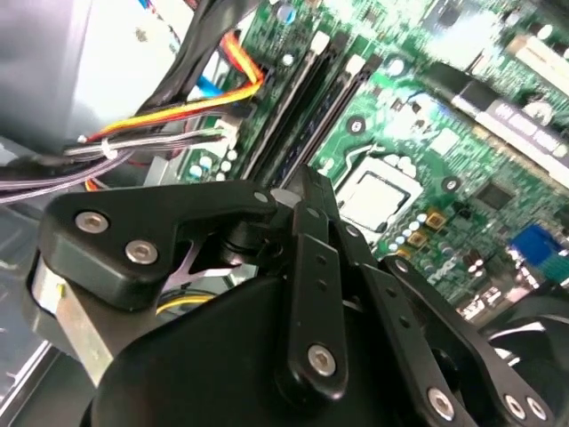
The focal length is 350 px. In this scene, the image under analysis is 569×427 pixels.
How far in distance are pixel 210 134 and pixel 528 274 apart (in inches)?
9.06

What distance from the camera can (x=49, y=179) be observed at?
0.165 metres

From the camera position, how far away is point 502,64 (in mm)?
188

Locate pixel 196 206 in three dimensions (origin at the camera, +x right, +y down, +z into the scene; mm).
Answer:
(-24, -1, 98)

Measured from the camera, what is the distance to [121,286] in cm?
6.9

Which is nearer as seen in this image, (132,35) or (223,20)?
(223,20)

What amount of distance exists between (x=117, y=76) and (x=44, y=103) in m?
0.060

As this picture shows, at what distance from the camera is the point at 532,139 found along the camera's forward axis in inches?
5.44

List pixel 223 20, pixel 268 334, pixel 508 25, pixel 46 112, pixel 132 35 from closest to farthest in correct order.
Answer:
pixel 268 334
pixel 223 20
pixel 132 35
pixel 508 25
pixel 46 112

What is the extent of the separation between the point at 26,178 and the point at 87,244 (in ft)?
0.390

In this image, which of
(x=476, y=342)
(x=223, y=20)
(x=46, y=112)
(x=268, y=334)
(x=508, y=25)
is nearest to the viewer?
(x=268, y=334)

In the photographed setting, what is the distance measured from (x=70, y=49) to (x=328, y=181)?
7.25 inches

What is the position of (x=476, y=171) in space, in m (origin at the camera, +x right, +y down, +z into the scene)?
(0.123, -0.025, 0.223)

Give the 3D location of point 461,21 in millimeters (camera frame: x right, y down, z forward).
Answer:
(92, -97, 179)

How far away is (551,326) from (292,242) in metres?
0.182

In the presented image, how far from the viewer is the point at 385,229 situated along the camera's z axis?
9.61 inches

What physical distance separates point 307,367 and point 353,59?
0.522 feet

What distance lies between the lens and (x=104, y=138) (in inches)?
6.60

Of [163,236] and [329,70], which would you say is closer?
[163,236]

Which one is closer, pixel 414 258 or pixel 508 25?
pixel 508 25

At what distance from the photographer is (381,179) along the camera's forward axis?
0.224 meters

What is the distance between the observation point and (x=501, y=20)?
0.583 ft

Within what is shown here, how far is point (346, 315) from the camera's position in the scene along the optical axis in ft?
0.304
